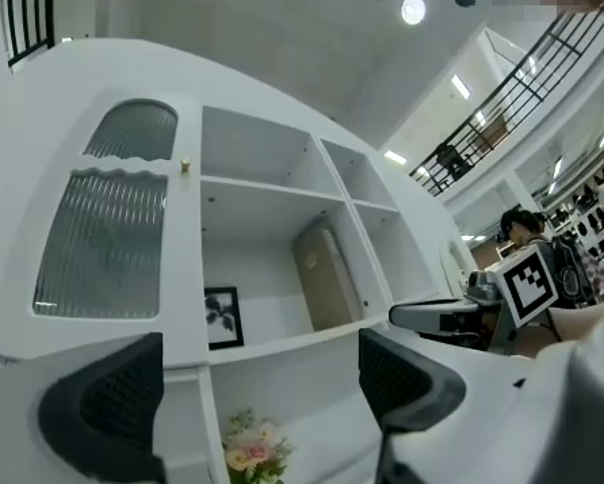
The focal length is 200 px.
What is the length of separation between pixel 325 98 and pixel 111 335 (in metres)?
5.68

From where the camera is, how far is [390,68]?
3806 millimetres

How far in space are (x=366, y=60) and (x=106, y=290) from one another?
5.71 meters

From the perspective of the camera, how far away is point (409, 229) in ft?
2.31

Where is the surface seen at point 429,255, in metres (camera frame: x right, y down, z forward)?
(0.839, 0.091, 1.276)

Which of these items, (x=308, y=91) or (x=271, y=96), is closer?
(x=271, y=96)

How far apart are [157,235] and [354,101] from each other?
6.11m

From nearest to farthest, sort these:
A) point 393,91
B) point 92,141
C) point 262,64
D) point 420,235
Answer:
point 92,141, point 420,235, point 262,64, point 393,91

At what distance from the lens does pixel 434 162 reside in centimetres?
427.8

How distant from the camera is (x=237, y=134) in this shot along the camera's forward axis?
1.991ft

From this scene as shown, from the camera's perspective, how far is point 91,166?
0.23m

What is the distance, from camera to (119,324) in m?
0.18

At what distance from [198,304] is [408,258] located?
2.248ft

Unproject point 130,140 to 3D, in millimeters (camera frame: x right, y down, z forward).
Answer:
(-338, -209, 296)

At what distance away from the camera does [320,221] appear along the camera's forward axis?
60.8 centimetres

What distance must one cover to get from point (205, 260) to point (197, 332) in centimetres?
32.7

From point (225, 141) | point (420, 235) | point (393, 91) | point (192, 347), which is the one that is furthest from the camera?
point (393, 91)

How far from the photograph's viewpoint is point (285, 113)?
4.166ft

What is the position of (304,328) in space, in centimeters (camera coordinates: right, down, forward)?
(1.1, 25.7, 58.8)

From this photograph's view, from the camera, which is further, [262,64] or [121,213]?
[262,64]

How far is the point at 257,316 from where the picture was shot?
0.53 meters

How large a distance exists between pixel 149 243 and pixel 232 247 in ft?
1.12
